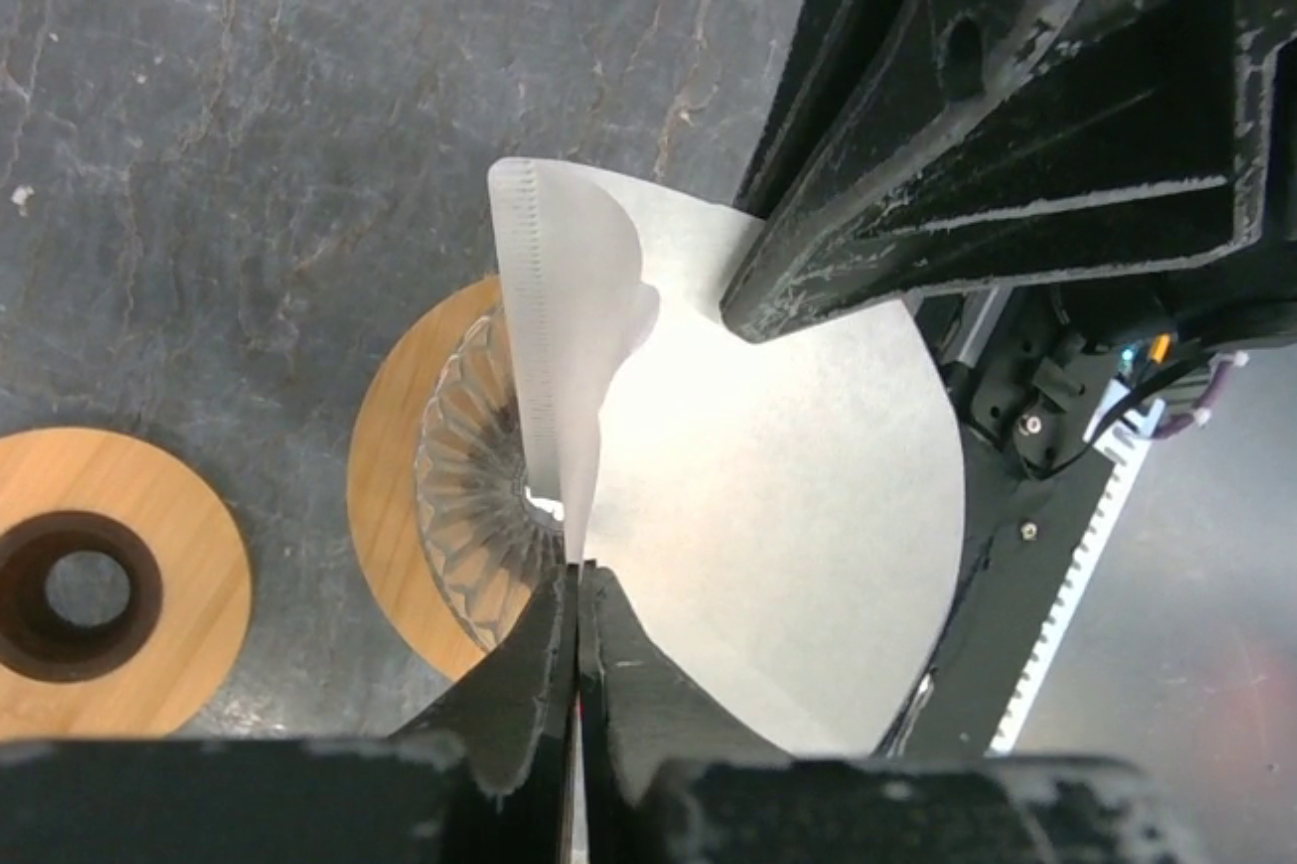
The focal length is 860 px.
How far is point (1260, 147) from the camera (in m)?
0.106
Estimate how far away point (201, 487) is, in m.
0.314
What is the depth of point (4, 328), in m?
0.320
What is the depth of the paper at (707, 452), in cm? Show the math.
Real size ≈ 8.7 cm
Opposite edges: (531, 474), (954, 423)
Size in pixels = √((954 − 531)² + (474 − 423)²) = 426 px
Distance from the camera = focal length × real size ÷ size in pixels = 860 × 8.7 ÷ 426 = 17.6 cm
